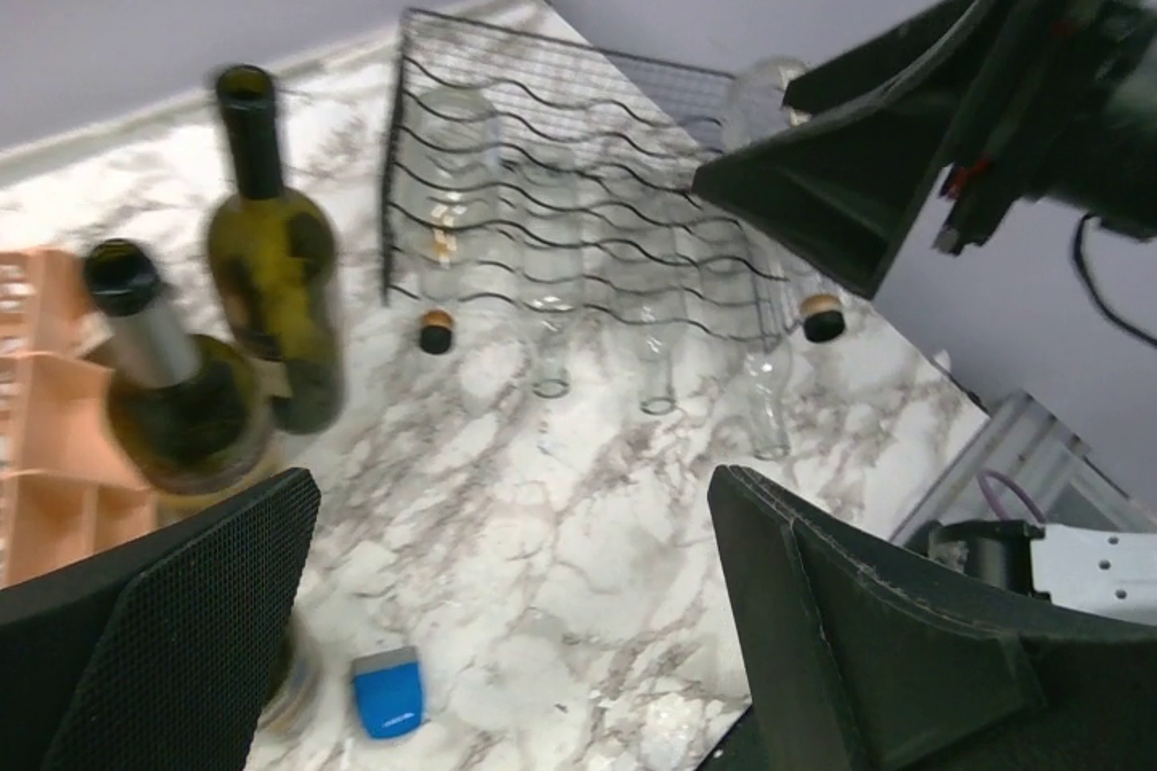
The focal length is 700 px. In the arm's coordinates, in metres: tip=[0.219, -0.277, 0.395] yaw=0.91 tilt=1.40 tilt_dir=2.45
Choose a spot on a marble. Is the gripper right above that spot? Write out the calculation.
Marble: pixel (513, 542)
Spot straight below the gripper: (409, 691)
Error right in the image ≈ 0.070 m
Error up in the image ≈ 0.110 m
Image right, in the arm's axes = (cos(yaw), sin(yaw)) = (cos(0.91), sin(0.91)) = (0.614, 0.790)
Image up, in the arm's axes = (-sin(yaw), cos(yaw)) = (-0.790, 0.614)
Move = error right * image right + error up * image up = 0.070 * (0.614, 0.790) + 0.110 * (-0.790, 0.614) = (-0.044, 0.123) m
New position = tip + move = (0.219, -0.277) + (-0.044, 0.123) = (0.175, -0.154) m
Length of the move = sqrt((-0.044)^2 + 0.123^2) = 0.131 m
Lined up (within 0.02 m)? 0.131 >= 0.02, so no
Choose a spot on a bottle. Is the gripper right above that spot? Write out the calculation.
Bottle: pixel (272, 240)
Spot straight below the gripper: (409, 691)
Error right in the image ≈ -0.101 m
Error up in the image ≈ 0.194 m
Image right, in the arm's axes = (cos(yaw), sin(yaw)) = (cos(0.91), sin(0.91)) = (0.614, 0.790)
Image up, in the arm's axes = (-sin(yaw), cos(yaw)) = (-0.790, 0.614)
Move = error right * image right + error up * image up = -0.101 * (0.614, 0.790) + 0.194 * (-0.790, 0.614) = (-0.215, 0.039) m
New position = tip + move = (0.219, -0.277) + (-0.215, 0.039) = (0.004, -0.238) m
Length of the move = sqrt((-0.215)^2 + 0.039^2) = 0.219 m
Lined up (within 0.02 m)? 0.219 >= 0.02, so no
